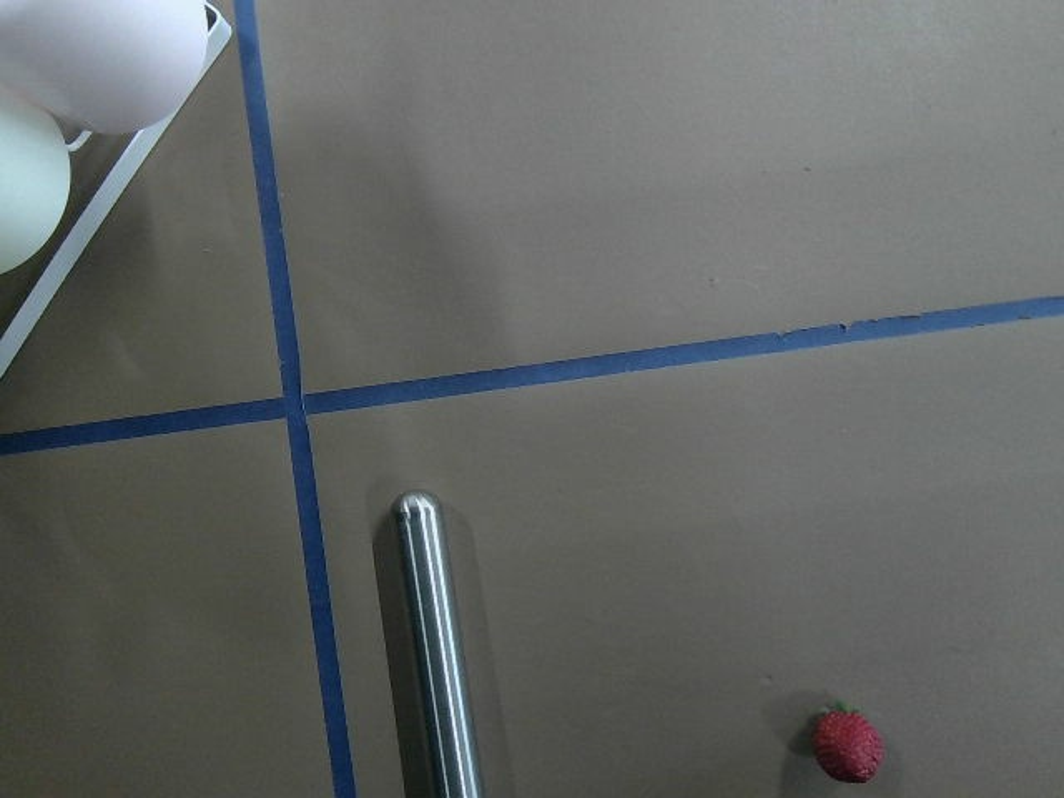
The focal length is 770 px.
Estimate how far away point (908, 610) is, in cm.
36.9
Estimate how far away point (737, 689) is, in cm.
36.6
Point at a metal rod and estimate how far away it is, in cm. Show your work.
Location: (419, 516)
Endpoints: (418, 649), (459, 642)
Span in pixels = sqrt((459 - 418)^2 + (649 - 642)^2) = 42 px
Actual span: about 1.8 cm
Distance = focal length * actual span / span in pixels = 770 * 1.8 / 42 = 33.0 cm
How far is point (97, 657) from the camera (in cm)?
36.0
